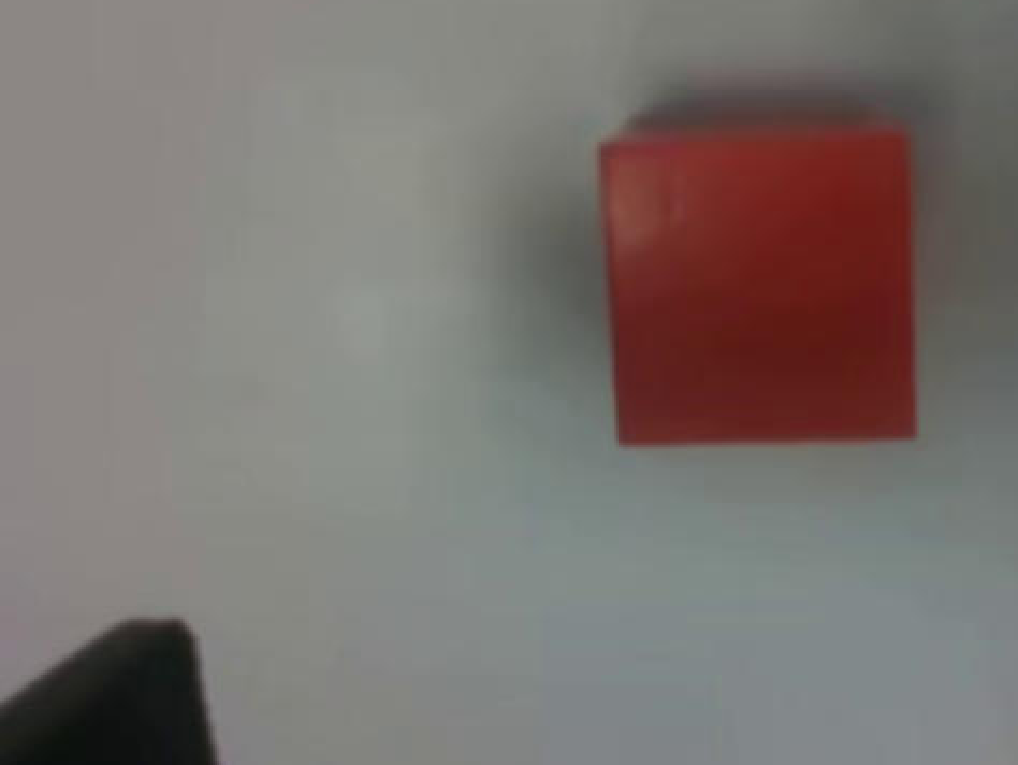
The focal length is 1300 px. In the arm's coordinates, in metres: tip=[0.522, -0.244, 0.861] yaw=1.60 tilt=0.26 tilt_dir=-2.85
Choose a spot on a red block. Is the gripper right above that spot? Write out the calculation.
Red block: at (757, 243)
Where the gripper would land: (727, 422)
Gap right in the picture ≈ 0.004 m
Gap up in the picture ≈ 0.034 m
Picture right, in the arm's axes = (cos(yaw), sin(yaw)) = (cos(1.60), sin(1.60)) = (-0.029, 1.000)
Picture up, in the arm's axes = (-sin(yaw), cos(yaw)) = (-1.000, -0.029)
Move = gap right × picture right + gap up × picture up = 0.004 × (-0.029, 1.000) + 0.034 × (-1.000, -0.029) = (-0.034, 0.003) m
Goal = tip + move = (0.522, -0.244) + (-0.034, 0.003) = (0.488, -0.241) m
Distance to move = √((-0.034)² + 0.003²) = 0.034 m
Lined up (within 0.02 m)? 0.034 ≥ 0.02, so no
